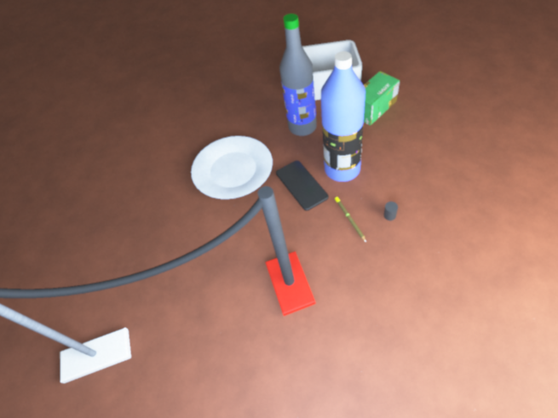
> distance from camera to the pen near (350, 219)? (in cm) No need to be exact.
86 cm
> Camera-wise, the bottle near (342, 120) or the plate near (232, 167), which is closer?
the bottle
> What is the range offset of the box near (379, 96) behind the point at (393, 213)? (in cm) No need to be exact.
15 cm
